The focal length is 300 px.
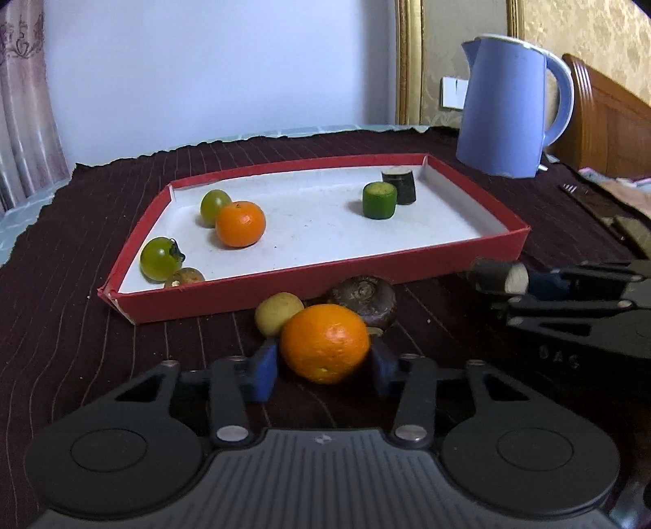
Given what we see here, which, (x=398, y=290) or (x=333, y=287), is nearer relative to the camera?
(x=333, y=287)

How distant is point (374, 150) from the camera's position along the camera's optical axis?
0.47 m

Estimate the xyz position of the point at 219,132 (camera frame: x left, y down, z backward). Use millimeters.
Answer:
(320, -429, -843)

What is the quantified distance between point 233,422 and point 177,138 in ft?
3.29

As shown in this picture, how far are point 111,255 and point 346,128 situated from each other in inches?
21.69

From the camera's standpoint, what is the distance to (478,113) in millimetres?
377

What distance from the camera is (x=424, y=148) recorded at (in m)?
0.48

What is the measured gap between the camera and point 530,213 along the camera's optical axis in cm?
29.8

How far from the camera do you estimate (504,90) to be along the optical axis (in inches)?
12.82

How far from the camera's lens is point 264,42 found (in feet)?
2.24

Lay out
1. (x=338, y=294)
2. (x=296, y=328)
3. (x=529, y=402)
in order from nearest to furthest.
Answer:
(x=529, y=402), (x=296, y=328), (x=338, y=294)

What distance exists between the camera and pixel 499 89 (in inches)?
12.97

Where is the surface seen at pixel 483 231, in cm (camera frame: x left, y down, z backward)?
(-15.3, -3.7, -25.9)

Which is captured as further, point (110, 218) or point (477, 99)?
point (477, 99)

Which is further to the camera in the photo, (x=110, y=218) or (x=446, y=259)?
(x=110, y=218)

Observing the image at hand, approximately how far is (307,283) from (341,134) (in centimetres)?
46.6

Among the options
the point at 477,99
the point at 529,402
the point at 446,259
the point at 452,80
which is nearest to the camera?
the point at 529,402

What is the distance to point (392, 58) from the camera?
2.243 feet

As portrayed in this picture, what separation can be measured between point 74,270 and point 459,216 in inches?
15.64

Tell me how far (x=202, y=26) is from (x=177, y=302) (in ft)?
2.96

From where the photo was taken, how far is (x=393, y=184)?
0.29 metres

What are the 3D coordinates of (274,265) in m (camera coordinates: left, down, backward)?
(0.036, -0.004, -0.230)

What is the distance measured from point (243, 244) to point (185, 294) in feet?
0.28
